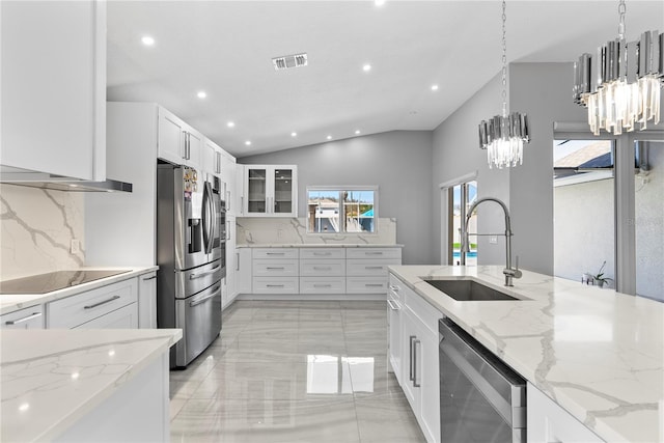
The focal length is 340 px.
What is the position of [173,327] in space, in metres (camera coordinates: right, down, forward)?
(-1.31, 0.87, 2.85)

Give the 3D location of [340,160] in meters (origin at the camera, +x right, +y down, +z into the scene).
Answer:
(0.16, -1.10, 6.18)

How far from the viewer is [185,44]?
256 centimetres

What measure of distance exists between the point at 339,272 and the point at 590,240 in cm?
330

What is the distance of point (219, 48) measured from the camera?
270 centimetres

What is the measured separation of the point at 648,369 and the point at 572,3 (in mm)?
2847

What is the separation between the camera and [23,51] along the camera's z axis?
88cm

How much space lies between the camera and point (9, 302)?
5.12 feet

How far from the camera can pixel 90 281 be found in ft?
6.88

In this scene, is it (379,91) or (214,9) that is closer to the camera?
(214,9)

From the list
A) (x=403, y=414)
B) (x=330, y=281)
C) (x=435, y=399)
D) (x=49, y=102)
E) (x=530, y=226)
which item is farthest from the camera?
(x=330, y=281)

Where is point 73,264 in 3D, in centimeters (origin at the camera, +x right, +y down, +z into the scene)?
(-202, 33, 270)

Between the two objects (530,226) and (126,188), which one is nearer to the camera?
(126,188)

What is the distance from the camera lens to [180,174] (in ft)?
9.53

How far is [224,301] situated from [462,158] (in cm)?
380

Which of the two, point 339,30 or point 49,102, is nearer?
point 49,102

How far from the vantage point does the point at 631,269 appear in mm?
3652

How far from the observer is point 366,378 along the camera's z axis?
2.75 meters

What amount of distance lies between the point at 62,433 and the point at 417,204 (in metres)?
5.95

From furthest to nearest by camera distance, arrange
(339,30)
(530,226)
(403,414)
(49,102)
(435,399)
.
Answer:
(530,226) > (339,30) > (403,414) > (435,399) > (49,102)

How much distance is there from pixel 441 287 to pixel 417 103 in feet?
10.8

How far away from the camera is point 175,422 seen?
6.98 ft

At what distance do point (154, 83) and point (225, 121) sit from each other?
1.31m
